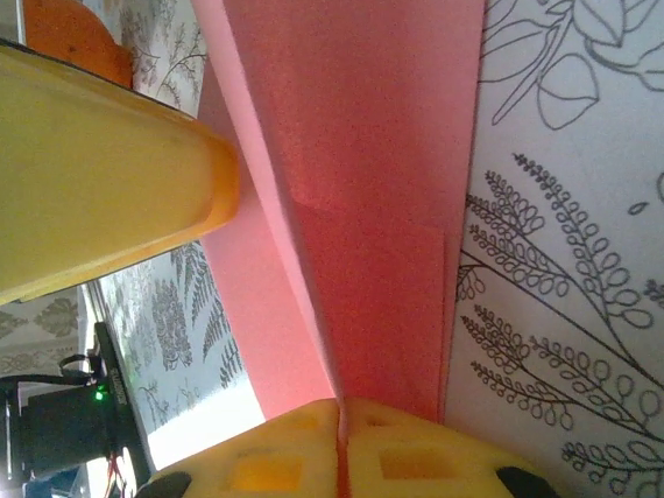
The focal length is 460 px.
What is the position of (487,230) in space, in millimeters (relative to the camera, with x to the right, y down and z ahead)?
(25, -3, 74)

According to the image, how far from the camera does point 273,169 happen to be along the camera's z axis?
102mm

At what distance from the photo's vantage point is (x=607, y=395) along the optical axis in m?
0.06

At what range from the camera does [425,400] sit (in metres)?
0.09

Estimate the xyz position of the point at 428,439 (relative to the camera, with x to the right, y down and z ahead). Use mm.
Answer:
(15, 30, 72)

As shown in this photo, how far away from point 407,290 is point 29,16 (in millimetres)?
257

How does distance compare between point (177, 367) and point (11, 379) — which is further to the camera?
point (11, 379)

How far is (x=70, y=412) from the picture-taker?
358 millimetres

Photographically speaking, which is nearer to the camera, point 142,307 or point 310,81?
point 310,81

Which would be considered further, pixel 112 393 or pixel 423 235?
pixel 112 393

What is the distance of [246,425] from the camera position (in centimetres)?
16.5

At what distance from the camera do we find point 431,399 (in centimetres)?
8.6

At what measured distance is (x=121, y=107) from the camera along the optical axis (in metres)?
0.07

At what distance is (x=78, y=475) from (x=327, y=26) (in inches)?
33.31

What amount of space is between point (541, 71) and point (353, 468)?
6.3cm

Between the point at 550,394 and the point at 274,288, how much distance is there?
3.27 inches

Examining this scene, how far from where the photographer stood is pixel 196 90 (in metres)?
0.19
